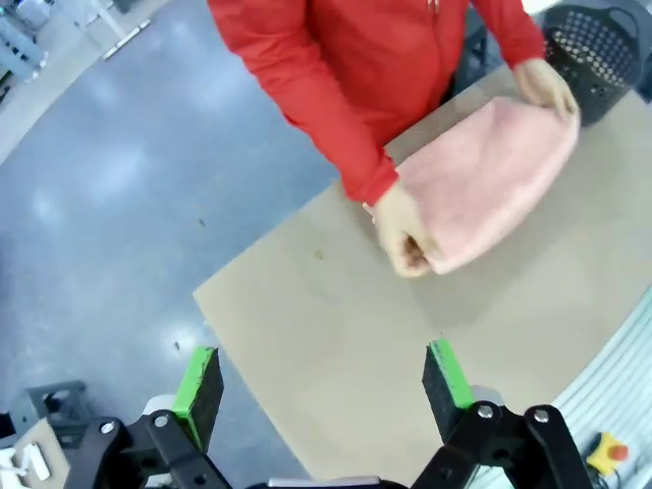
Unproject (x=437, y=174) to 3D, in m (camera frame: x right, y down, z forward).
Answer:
(0.203, -0.137, 0.641)

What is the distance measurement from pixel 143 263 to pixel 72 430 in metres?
0.964

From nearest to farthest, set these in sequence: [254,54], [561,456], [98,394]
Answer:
[561,456] < [254,54] < [98,394]

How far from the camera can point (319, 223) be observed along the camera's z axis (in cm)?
72.2

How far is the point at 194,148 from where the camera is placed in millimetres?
1919

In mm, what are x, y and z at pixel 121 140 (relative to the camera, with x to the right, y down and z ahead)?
(-1310, -708, 2055)

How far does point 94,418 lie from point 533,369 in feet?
6.703

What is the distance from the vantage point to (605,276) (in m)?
0.592

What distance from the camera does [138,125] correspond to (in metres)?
2.061

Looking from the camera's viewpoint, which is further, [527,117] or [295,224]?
[295,224]

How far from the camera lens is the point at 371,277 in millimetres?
678

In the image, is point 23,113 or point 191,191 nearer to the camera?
point 191,191

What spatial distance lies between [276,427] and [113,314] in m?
1.512

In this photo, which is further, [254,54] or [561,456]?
[254,54]

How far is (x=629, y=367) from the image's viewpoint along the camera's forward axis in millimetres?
651

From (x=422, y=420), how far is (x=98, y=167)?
233.7 cm

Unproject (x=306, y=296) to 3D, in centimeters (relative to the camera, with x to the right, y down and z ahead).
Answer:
(-3.6, 8.8, 69.0)

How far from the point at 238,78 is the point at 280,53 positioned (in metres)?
1.769

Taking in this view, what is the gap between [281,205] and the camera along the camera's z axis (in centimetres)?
172.5

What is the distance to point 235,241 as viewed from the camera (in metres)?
1.718

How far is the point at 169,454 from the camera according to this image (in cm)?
8.2

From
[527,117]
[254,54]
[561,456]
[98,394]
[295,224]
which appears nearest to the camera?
[561,456]

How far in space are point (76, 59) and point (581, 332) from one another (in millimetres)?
3740
